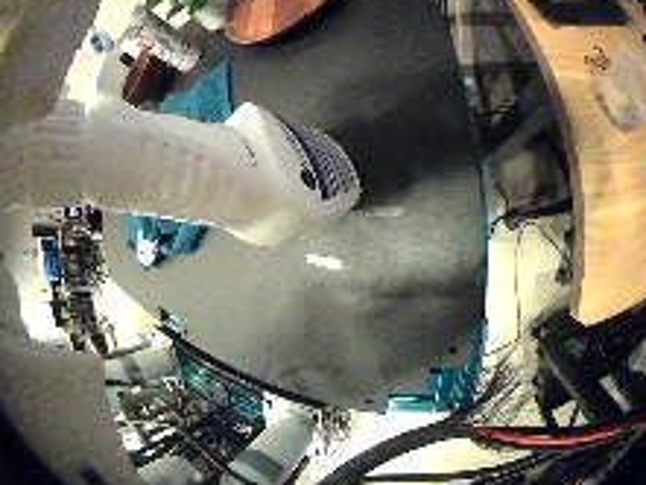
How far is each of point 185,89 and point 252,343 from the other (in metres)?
0.55

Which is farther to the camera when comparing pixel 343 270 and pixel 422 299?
pixel 343 270

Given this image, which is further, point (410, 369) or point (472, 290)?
point (410, 369)

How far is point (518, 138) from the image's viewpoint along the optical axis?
39.4cm

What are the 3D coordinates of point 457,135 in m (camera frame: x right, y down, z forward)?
(0.146, -0.108, 0.190)

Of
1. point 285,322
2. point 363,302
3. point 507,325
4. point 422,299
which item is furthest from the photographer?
point 507,325

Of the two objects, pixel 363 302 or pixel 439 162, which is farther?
pixel 363 302

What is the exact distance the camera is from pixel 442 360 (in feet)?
0.74

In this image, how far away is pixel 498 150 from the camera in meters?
0.52

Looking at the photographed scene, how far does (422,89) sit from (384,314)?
26.6 cm

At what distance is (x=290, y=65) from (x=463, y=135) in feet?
0.89

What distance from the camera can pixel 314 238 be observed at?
0.891ft

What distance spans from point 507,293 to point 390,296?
0.97m

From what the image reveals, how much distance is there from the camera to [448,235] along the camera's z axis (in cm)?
20.9

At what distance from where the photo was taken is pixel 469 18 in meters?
0.37

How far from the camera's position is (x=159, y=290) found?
44.5cm

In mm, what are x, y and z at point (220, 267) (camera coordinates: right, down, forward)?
(-166, 46, 347)

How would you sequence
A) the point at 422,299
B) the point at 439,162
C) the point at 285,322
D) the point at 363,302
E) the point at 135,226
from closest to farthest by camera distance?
the point at 439,162 < the point at 422,299 < the point at 363,302 < the point at 285,322 < the point at 135,226

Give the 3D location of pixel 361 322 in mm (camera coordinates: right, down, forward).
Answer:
(44, 97, 260)

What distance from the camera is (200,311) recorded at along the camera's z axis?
1.257ft

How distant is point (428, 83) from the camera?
0.19m

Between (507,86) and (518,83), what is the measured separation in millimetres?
73

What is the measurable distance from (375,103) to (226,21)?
366 mm
